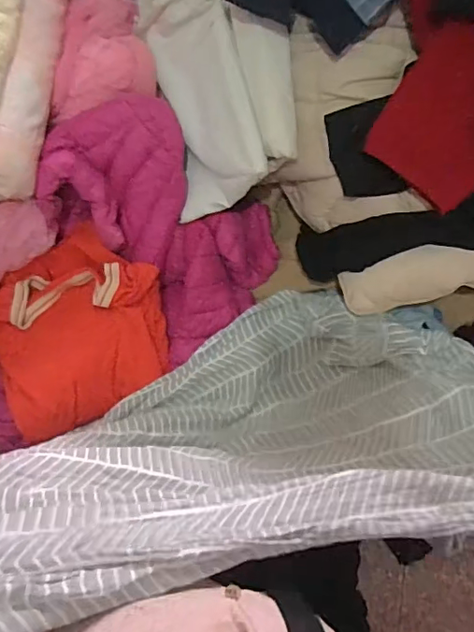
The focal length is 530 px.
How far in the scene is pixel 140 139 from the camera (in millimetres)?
684

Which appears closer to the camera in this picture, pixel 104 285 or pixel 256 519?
pixel 256 519

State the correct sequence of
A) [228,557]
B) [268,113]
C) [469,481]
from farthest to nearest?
[268,113]
[469,481]
[228,557]

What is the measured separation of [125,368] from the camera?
749 mm

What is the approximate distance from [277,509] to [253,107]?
465 millimetres

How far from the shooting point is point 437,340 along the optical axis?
0.67m

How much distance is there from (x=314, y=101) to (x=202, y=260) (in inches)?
10.00

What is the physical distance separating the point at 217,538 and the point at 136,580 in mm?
63

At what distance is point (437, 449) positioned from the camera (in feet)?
1.95

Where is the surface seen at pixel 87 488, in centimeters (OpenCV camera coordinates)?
(-14.7, 17.0, 53.2)

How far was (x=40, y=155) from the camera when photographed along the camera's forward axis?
69.7cm

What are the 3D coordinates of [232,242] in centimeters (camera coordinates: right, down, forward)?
(-0.6, -10.6, 76.5)

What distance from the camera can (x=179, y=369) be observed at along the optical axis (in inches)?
29.86

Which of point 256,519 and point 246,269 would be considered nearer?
point 256,519

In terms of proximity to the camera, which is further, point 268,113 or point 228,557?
point 268,113

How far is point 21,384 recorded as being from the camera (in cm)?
74.1

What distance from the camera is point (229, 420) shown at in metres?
0.73

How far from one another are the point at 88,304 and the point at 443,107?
51.4 centimetres

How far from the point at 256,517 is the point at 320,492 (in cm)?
6.3

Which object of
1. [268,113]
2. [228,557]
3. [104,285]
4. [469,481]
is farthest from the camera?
[104,285]

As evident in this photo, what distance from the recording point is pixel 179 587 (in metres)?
0.39

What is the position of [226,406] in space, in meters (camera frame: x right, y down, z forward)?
(-0.014, 0.126, 0.748)

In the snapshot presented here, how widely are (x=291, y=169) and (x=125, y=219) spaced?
9.25 inches
